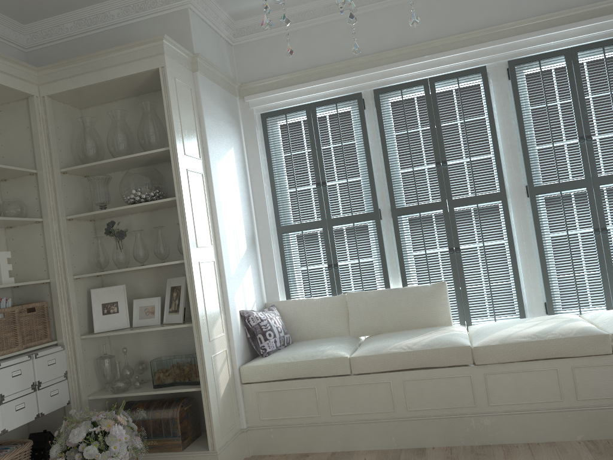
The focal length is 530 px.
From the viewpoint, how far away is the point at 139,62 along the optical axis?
342 centimetres

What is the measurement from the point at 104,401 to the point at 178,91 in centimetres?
221

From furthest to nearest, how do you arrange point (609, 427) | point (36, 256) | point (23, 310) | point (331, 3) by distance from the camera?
point (331, 3), point (36, 256), point (23, 310), point (609, 427)

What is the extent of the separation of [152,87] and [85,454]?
2383mm

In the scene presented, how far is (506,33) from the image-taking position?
399 cm

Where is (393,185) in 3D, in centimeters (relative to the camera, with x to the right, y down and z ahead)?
(69, -36, 425)

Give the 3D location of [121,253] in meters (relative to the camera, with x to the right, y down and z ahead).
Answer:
(-1.28, 0.16, 3.67)

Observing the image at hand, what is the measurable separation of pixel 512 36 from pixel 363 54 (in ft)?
3.68

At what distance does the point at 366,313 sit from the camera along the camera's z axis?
161 inches

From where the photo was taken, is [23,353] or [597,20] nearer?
[23,353]

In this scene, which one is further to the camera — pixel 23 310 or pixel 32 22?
pixel 32 22

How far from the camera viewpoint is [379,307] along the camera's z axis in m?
4.06

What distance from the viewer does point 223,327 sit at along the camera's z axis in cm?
362

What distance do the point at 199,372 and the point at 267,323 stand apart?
0.74 m

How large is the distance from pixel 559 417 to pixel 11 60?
159 inches

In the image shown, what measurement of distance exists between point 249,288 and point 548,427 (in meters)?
2.23

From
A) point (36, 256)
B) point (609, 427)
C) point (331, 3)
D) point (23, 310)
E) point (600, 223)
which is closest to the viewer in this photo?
point (609, 427)

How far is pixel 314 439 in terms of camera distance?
355cm

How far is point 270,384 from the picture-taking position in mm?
3635

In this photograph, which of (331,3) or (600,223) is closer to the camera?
(600,223)

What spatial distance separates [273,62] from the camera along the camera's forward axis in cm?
446

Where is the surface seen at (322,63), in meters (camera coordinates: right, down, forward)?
(0.13, -1.37, 4.35)

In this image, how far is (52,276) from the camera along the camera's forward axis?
352 centimetres
